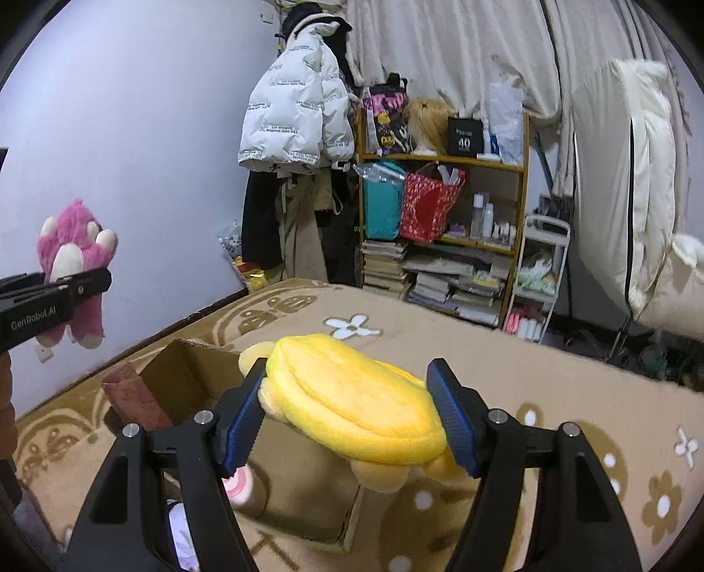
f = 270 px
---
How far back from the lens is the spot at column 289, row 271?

The spot at column 289, row 271 lies at roughly 50.1 inches from the camera.

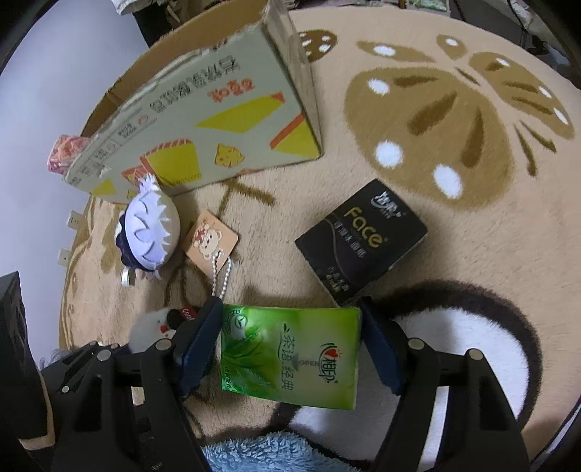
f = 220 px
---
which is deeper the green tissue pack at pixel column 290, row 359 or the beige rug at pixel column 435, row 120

Of the green tissue pack at pixel column 290, row 359 and the beige rug at pixel column 435, row 120, the more remote from the camera is the beige rug.

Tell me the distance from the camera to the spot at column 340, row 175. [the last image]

The spot at column 340, row 175 appears at a camera distance of 5.9 inches.

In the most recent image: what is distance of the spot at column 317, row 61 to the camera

As far as I can tell, the spot at column 317, row 61 is 7.5 inches from the camera.

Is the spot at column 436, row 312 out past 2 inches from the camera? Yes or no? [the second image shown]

yes

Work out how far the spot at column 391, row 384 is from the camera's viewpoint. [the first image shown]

From where the picture was taken, the spot at column 391, row 384 is about 3.7 inches away.

